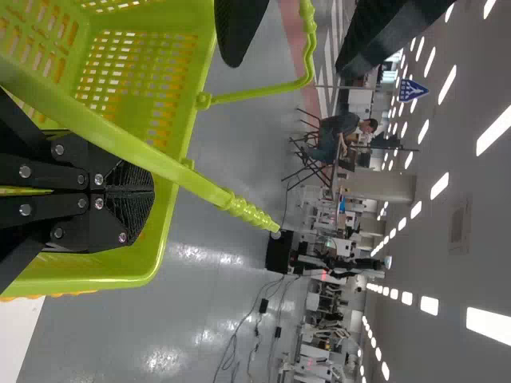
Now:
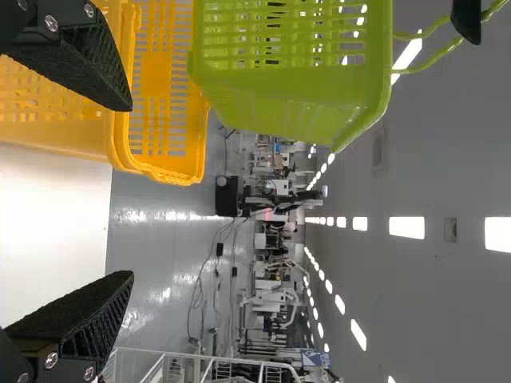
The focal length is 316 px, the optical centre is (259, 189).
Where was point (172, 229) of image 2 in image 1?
[214, 278]
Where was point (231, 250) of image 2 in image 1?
[277, 308]
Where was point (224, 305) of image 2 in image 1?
[261, 368]
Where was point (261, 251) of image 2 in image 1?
[312, 313]
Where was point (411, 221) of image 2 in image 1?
[495, 319]
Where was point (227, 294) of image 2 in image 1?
[266, 357]
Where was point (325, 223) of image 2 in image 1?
[388, 294]
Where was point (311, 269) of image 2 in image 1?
[367, 344]
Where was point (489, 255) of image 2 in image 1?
out of view
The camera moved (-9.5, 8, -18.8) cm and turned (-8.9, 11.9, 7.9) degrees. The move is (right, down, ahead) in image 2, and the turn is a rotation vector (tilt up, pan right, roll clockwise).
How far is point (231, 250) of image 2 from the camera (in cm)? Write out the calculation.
Match in image 1: (277, 308)
Lens distortion: small
With the camera's turn undone = (277, 308) rotated by (8.9, -11.9, -7.9) degrees = (224, 256)
Disparity in x = 224 - 231 = -7 px, too small to triangulate
Depth by eye ≈ 587.1 cm
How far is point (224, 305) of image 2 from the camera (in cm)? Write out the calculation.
Match in image 1: (261, 368)
Lens distortion: small
With the camera's turn undone = (261, 368) rotated by (8.9, -11.9, -7.9) degrees = (217, 312)
Disparity in x = 217 - 224 = -7 px, too small to triangulate
Depth by eye ≈ 541.3 cm
